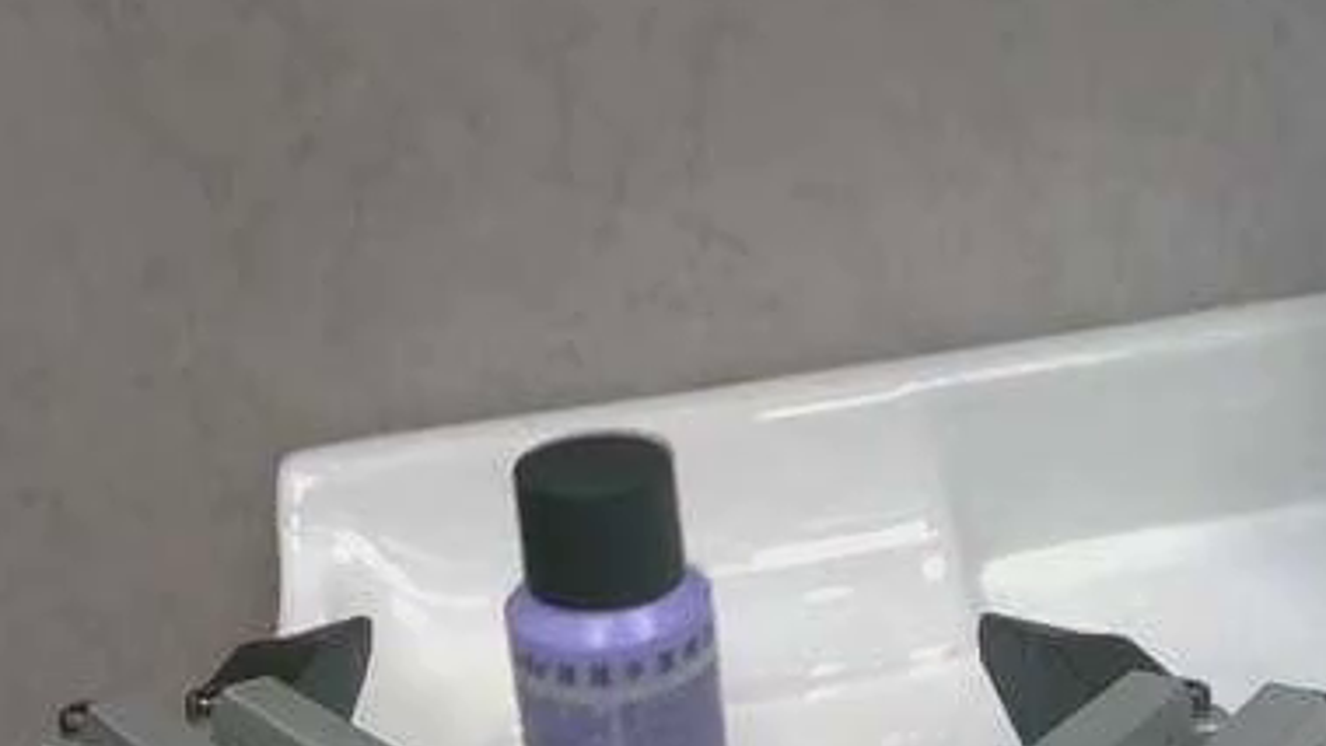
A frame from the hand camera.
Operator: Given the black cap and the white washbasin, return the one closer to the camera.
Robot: the black cap
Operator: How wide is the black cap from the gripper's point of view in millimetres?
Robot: 34 mm
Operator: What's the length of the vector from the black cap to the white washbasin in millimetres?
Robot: 181 mm
